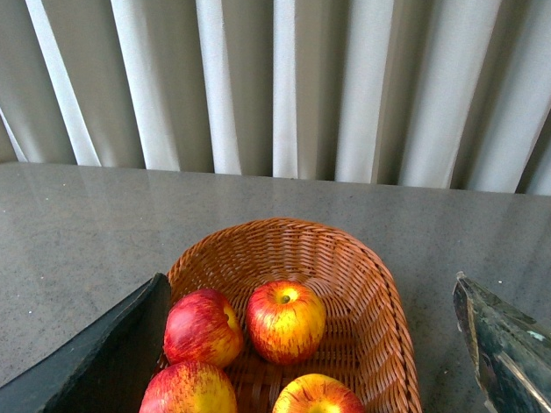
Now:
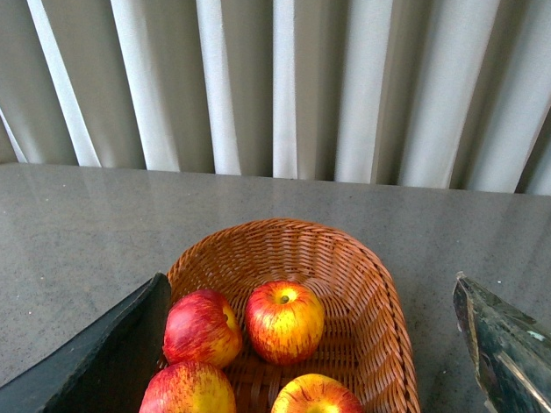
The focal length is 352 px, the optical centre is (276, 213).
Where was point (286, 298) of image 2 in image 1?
[287, 298]
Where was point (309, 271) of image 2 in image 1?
[310, 271]
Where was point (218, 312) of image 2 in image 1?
[219, 312]
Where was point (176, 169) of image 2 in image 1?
[176, 169]
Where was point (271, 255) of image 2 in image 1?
[272, 255]
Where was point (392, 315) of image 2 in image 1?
[393, 315]
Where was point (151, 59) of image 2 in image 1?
[151, 58]
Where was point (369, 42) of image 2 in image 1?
[370, 42]
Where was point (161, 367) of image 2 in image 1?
[161, 367]
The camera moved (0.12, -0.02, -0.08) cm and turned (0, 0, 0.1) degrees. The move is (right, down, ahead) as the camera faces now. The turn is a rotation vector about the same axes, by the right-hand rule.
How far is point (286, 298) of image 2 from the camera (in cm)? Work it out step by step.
Same point in image 1: (287, 298)
Lens distortion: small
Without the rotation = (287, 298) rotated by (0, 0, -0.1) degrees = (287, 298)
Disparity in x = 287 - 286 = 1 px, too small to triangulate
Depth by eye ~ 30.8 cm
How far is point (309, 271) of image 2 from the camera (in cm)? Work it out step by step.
Same point in image 1: (310, 271)
Lens distortion: small
Without the rotation = (310, 271) rotated by (0, 0, -0.1) degrees = (310, 271)
Disparity in x = 310 - 309 = 1 px, too small to triangulate
Depth by eye ~ 43.3 cm
